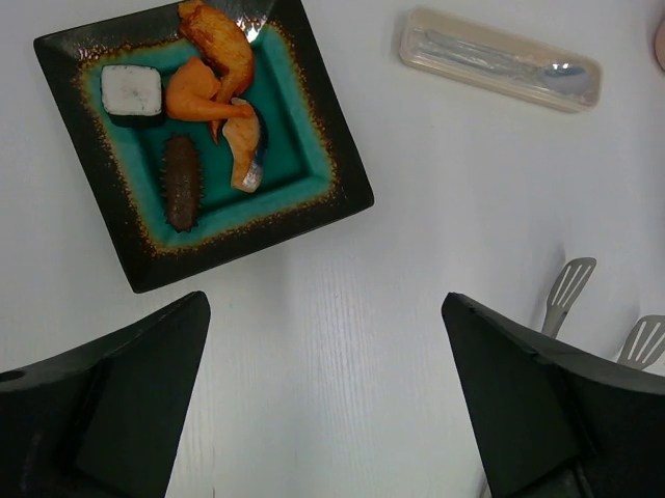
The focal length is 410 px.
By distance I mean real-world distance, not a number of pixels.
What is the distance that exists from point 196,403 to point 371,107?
29.9cm

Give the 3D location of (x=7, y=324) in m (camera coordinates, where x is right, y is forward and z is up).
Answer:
(-0.251, 0.308, -0.055)

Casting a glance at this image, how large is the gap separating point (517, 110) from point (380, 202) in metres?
0.172

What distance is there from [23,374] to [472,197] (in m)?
0.369

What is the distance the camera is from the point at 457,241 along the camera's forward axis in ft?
1.245

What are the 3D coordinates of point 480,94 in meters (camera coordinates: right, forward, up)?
(0.143, 0.392, 0.154)

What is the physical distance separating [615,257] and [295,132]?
34.5cm

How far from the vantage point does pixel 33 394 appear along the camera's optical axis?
0.062m

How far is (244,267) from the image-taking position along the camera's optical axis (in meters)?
0.343

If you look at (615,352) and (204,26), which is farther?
(615,352)

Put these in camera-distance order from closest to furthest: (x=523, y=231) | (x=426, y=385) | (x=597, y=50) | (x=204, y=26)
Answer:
(x=204, y=26) → (x=426, y=385) → (x=523, y=231) → (x=597, y=50)

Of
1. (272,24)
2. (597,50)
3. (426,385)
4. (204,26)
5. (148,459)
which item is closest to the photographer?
(148,459)

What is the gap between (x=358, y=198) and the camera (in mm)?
342

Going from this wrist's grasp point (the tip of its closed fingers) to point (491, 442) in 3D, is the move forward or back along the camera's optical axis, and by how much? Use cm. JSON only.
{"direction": "back", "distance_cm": 4.0}

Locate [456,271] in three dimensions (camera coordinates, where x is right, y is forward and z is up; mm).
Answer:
(114, 378, -17)

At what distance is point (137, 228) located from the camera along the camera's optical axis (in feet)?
1.025

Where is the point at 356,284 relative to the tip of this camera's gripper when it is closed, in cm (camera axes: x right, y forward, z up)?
(2.2, 21.1, -0.9)

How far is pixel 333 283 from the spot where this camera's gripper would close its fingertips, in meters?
0.207

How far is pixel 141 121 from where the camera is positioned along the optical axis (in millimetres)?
312

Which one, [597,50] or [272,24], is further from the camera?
[597,50]

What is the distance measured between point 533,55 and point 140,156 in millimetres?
371

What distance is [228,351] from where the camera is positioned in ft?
1.106

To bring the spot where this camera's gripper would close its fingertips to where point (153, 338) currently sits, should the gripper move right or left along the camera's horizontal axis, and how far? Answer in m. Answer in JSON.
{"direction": "left", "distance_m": 0.045}

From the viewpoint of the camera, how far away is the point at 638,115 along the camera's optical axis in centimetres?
42.4

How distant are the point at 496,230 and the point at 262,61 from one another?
26.2cm

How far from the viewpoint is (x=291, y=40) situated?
340 millimetres
